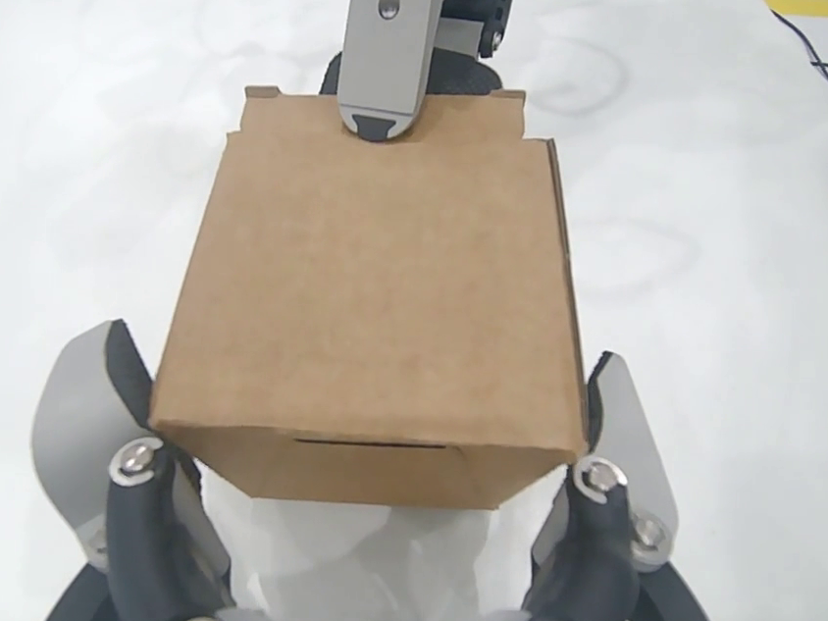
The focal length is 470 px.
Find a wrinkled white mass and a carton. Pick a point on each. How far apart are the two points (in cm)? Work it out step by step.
Wrinkled white mass: pixel (370, 562), depth: about 14.8 cm
Carton: pixel (378, 310), depth: about 9.3 cm
Gap in the image plane: about 7.6 cm
Depth gap = 14.8 - 9.3 = 5.5 cm
Total distance = sqrt(gap in the image plane^2 + depth gap^2) = sqrt(7.6^2 + 5.5^2) = 9.4 cm
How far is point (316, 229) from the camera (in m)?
0.103
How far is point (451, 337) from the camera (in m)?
0.090
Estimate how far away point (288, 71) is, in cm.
25.2
